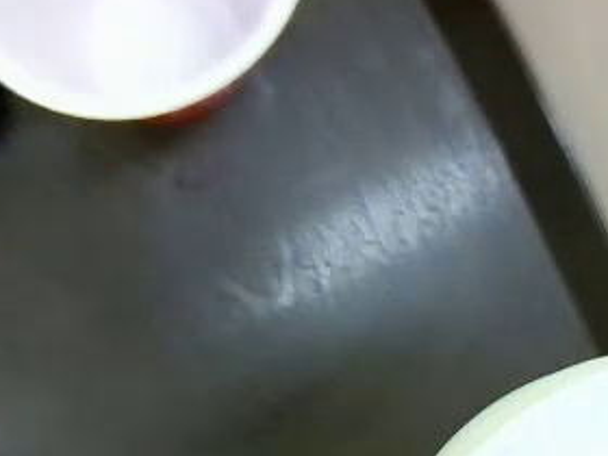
What's the depth to the spot at pixel 211,157, in metres? Leave out the unit. 0.299
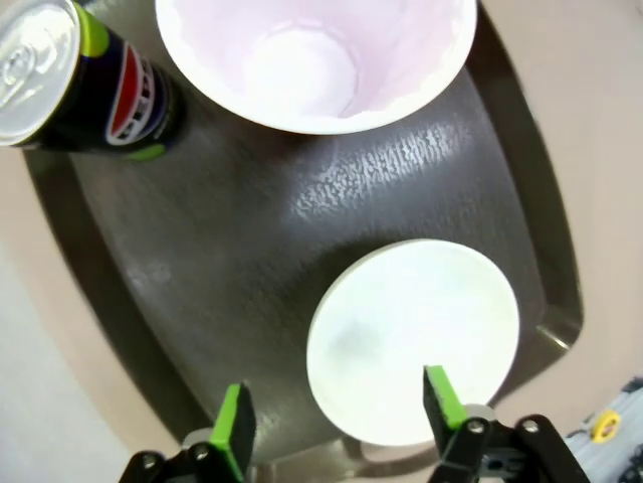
What's the depth to the cream bowl at 412,341, in metres? Leave out the unit. 0.195
